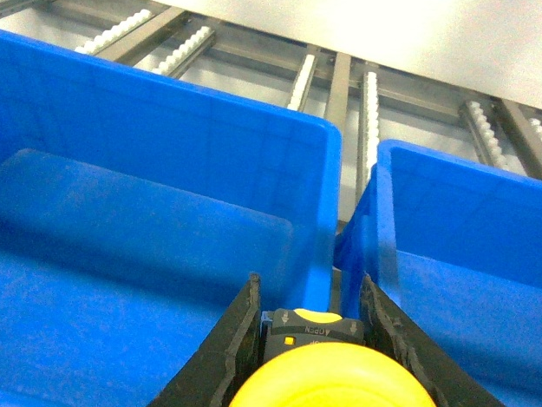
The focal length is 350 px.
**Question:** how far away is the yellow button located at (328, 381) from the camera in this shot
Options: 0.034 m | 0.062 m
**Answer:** 0.062 m

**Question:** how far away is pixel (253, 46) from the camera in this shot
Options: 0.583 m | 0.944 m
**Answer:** 0.944 m

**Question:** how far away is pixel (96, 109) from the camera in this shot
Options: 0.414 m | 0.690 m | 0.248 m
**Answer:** 0.414 m

